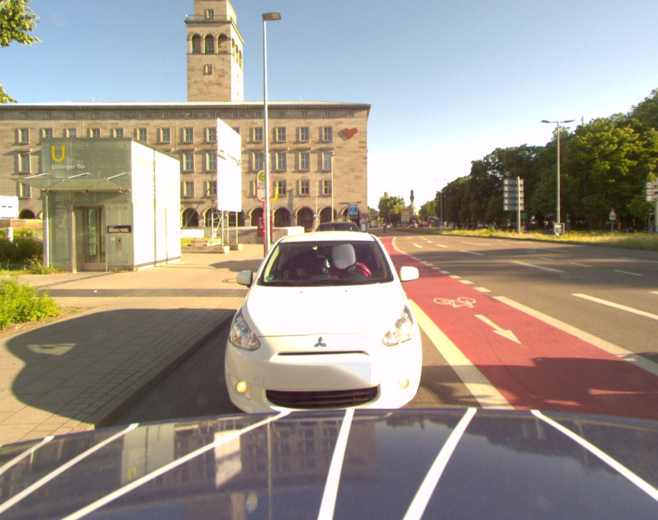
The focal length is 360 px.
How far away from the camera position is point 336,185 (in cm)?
5524

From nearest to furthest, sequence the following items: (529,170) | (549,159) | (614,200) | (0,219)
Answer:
(0,219) → (614,200) → (549,159) → (529,170)

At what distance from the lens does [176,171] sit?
14588 millimetres

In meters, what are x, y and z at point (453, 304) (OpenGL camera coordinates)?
(2.54, -0.88, -7.25)

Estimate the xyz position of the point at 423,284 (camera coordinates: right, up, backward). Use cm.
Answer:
(260, -63, -972)

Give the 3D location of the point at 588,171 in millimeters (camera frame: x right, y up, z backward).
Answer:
(38748, 13108, -50383)

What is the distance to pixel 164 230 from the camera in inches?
538

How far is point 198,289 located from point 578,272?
1078 centimetres

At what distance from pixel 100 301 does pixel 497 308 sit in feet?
26.7

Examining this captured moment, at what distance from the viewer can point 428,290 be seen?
8664mm

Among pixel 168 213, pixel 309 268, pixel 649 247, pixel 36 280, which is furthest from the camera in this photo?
pixel 649 247

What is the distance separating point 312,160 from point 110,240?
45901 millimetres

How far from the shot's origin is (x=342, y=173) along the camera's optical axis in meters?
55.0

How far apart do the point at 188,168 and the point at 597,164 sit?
201 ft

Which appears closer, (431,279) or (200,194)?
(431,279)

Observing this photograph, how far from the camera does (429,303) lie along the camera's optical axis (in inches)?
290

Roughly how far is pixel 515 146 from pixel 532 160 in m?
4.97

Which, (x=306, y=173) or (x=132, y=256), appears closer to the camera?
(x=132, y=256)

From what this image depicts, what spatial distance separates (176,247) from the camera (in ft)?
48.3

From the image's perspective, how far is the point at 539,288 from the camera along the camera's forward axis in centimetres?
845

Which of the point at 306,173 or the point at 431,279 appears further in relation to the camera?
the point at 306,173

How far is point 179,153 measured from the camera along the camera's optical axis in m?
55.9

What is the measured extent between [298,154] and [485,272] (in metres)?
47.8
